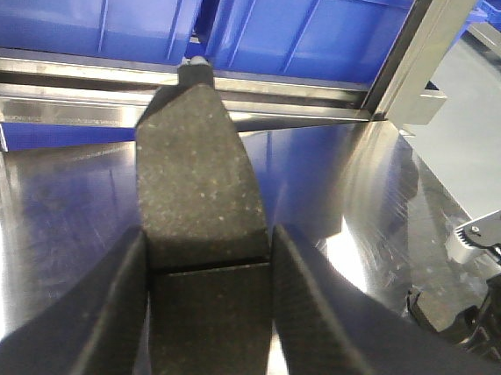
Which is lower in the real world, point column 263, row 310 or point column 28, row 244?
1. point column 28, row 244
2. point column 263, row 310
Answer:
1. point column 28, row 244
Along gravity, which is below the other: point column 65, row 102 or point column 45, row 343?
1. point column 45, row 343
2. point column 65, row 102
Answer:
2. point column 65, row 102
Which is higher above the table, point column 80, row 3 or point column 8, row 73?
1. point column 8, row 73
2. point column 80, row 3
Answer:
2. point column 80, row 3
